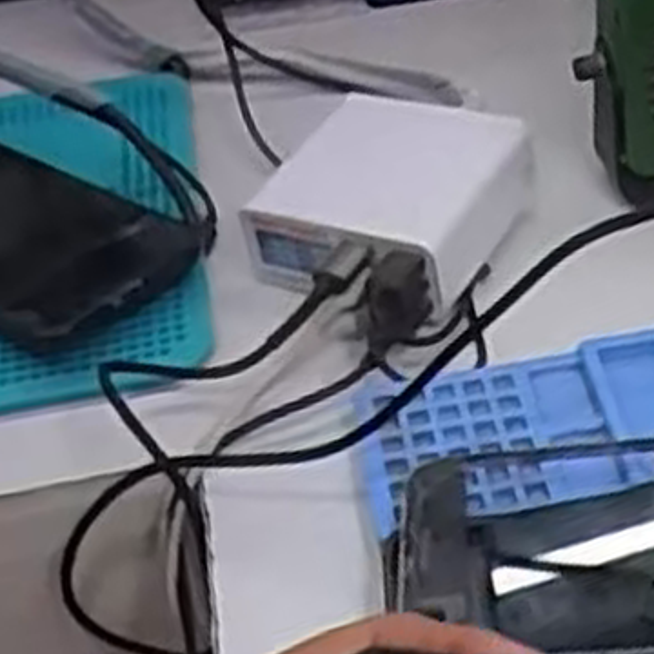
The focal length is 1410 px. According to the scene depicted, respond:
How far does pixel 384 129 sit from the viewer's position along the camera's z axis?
0.577 m

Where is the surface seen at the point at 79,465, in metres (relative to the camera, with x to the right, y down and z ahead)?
(-0.085, 0.047, 0.498)

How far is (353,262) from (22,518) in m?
0.147

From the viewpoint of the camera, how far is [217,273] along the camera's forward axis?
58.5 centimetres

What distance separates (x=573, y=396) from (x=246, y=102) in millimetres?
283

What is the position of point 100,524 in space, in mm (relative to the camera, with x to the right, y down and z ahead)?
(-78, 68, 502)

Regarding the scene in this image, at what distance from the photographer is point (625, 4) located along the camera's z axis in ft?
1.733

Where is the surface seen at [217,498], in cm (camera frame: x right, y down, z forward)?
(-3.7, 5.8, 48.7)

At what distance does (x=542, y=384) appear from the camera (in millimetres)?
494

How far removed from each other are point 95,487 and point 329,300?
0.106 m

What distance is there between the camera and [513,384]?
19.36 inches

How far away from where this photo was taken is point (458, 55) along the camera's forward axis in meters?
0.735

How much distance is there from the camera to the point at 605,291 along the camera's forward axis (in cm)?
55.9

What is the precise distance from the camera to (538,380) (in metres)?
0.495

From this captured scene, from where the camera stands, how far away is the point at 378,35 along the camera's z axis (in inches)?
29.70
